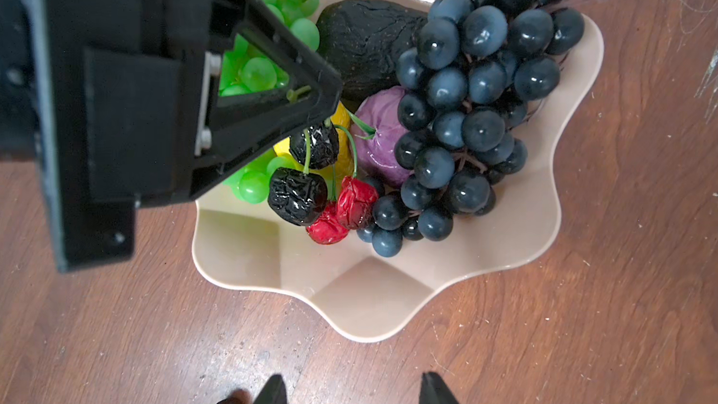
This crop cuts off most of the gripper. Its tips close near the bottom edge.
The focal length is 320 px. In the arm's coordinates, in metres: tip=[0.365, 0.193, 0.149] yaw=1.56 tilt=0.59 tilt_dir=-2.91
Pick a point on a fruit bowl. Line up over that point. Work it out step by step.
Fruit bowl: at (367, 293)
Going straight down, the gripper lands at: (373, 329)
Gap right in the picture: about -0.005 m
Gap up in the picture: about 0.014 m
Picture right, in the arm's axes = (cos(yaw), sin(yaw)) = (cos(1.56), sin(1.56)) = (0.011, 1.000)
Picture up, in the arm's axes = (-sin(yaw), cos(yaw)) = (-1.000, 0.011)
Move = gap right * picture right + gap up * picture up = -0.005 * (0.011, 1.000) + 0.014 * (-1.000, 0.011) = (-0.014, -0.005) m
Goal = tip + move = (0.365, 0.193) + (-0.014, -0.005) = (0.351, 0.188) m
Length of the move = sqrt((-0.014)^2 + (-0.005)^2) = 0.015 m
Lined up to begin with (within 0.02 m)? 0.015 < 0.02, so yes
